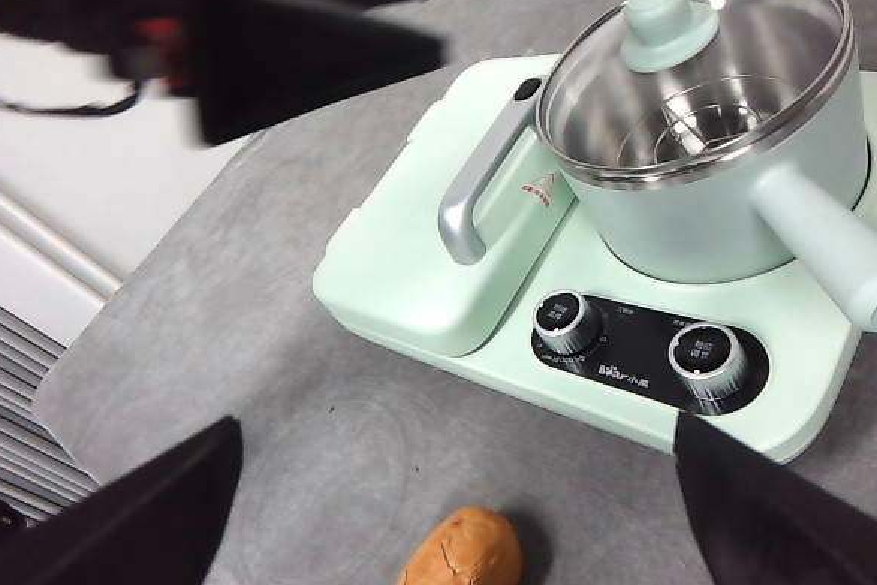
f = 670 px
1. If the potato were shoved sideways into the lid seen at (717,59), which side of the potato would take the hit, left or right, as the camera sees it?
Right.
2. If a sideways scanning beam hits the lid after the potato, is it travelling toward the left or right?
Right.
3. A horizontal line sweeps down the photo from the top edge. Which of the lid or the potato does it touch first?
The lid.
